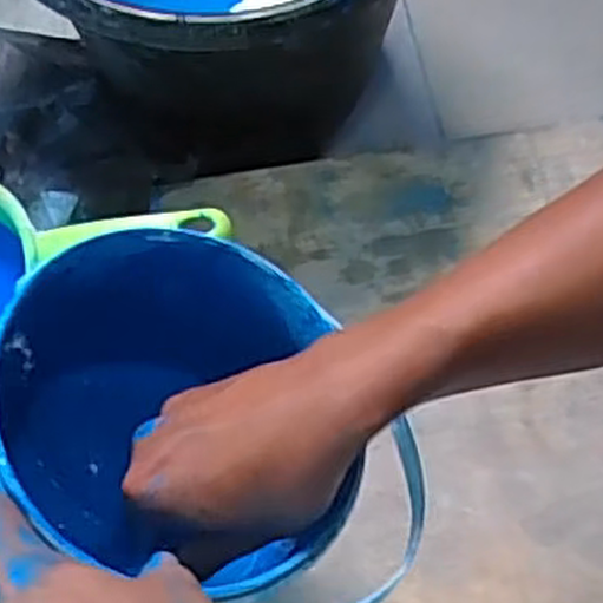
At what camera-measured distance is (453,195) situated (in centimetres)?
67.6

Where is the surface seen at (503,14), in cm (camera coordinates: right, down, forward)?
(17.3, -24.7, 81.7)

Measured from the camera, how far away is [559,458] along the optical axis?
608 mm

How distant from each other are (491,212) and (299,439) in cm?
34.1

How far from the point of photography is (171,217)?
55.0cm

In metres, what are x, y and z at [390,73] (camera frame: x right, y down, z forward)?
(0.072, -0.188, 0.778)

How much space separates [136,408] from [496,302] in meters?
0.264

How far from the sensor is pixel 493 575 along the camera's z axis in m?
0.588

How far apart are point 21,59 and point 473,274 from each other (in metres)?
0.475

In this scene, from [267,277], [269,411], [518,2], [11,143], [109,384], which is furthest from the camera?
[518,2]

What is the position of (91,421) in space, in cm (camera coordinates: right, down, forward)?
(-12.9, 7.3, 57.5)

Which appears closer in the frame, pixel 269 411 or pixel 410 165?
pixel 269 411

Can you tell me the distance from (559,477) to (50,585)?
0.383 metres

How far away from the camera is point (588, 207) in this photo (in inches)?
16.11

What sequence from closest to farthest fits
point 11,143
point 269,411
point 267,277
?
1. point 269,411
2. point 267,277
3. point 11,143

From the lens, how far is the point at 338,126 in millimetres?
762

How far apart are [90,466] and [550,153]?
38.5 cm

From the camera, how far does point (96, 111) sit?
69.0 centimetres

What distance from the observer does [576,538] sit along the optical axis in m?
0.602

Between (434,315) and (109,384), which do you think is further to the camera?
(109,384)

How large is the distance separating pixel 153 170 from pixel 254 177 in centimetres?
7.5

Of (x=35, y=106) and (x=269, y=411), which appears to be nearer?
(x=269, y=411)

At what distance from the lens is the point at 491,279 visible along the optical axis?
1.324ft
